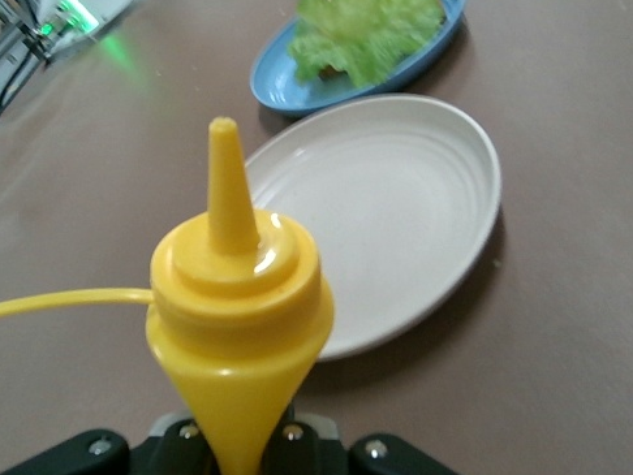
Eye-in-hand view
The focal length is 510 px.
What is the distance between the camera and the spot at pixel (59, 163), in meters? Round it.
Roughly 0.62 m
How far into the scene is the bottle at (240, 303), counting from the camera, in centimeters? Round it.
Roughly 11 cm
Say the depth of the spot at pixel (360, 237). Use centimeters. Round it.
Roughly 31 cm
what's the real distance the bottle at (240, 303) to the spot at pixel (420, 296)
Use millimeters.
Roughly 163 mm
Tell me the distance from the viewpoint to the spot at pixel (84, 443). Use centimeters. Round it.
Roughly 11 cm
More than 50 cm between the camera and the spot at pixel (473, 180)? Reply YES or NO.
NO
